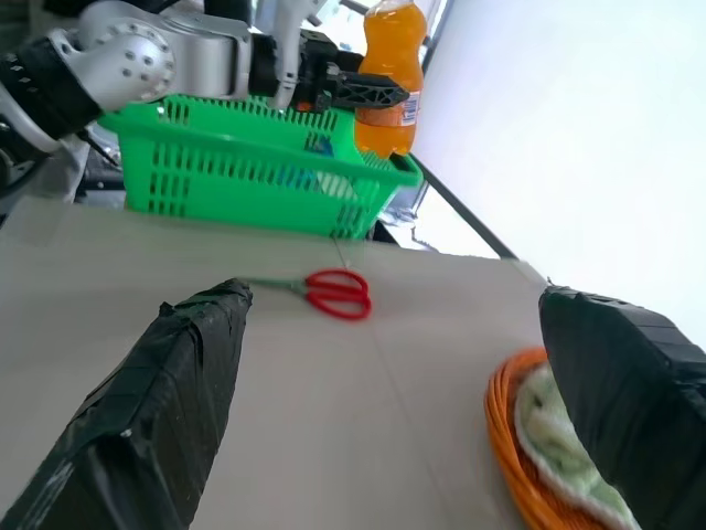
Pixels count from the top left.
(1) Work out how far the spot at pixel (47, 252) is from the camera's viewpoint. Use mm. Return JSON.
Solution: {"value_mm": 414}
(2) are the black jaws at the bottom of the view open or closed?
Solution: open, spread wide apart
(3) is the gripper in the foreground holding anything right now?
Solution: no, there's nothing held between its two black fingers.
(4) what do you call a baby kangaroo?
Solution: a baby kangaroo is called a joey.
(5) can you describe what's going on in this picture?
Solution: a robot's wrist camera looks down at a pale tabletop, with two black-wrapped gripper fingers in the foreground. there's a pair of red-handled scissors on the table, an orange basket with a pale green and white cloth-like item on the right, and a green plastic basket at the back. another robot arm reaches over the green basket, next to a bottle of orange drink.
